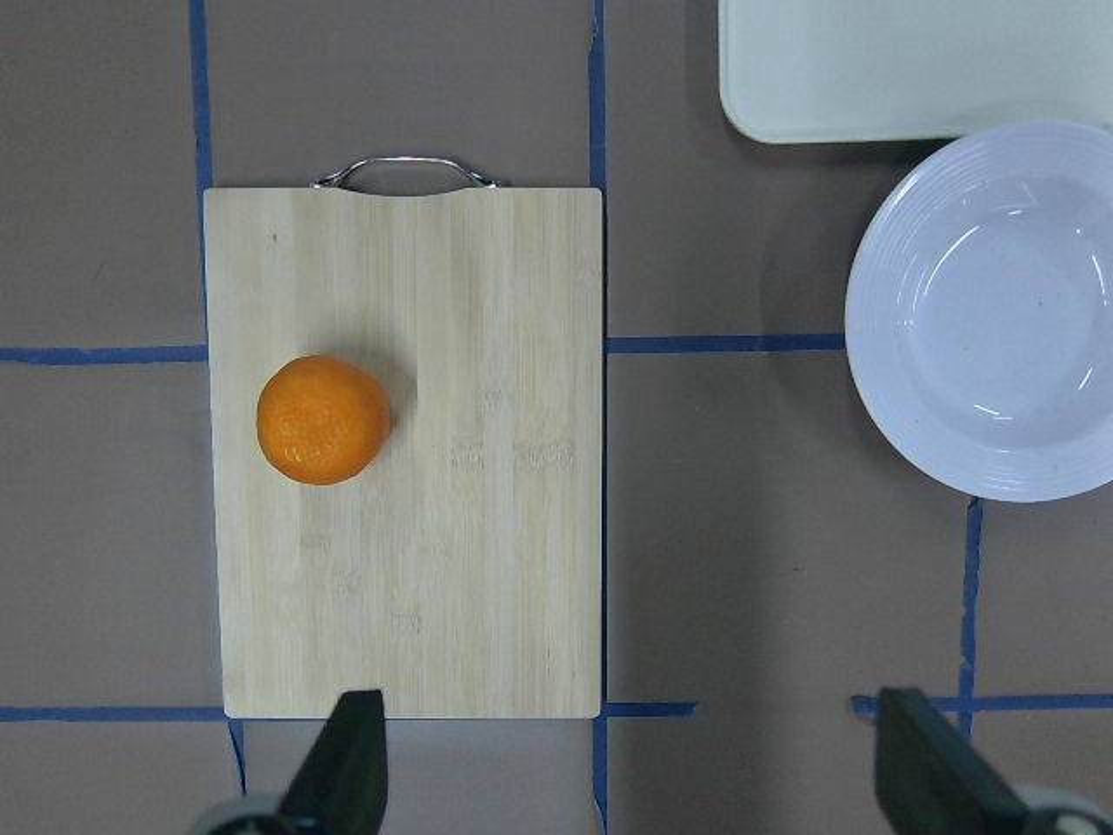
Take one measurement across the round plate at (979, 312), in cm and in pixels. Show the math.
True size ~ 21.1 cm
Edge pixels: (979, 133), (979, 494)
Size in the image = 494 - 133 = 361 px
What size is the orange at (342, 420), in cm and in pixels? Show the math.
True size ~ 6.9 cm
Edge pixels: (258, 420), (388, 420)
Size in the image = 388 - 258 = 130 px
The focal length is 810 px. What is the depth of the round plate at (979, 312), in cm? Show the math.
Depth = focal length * true size / size in the image = 810 * 21.1 / 361 = 47.3 cm
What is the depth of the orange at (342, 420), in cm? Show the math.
Depth = focal length * true size / size in the image = 810 * 6.9 / 130 = 43.0 cm
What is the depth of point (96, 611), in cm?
52.4
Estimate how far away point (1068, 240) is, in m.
0.493
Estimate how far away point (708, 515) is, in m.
0.518
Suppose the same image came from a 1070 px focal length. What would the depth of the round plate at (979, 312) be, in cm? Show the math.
Depth = focal length * true size / size in the image = 1070 * 21.1 / 361 = 62.5 cm
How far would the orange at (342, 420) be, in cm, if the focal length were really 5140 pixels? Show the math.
Depth = focal length * true size / size in the image = 5140 * 6.9 / 130 = 272.8 cm
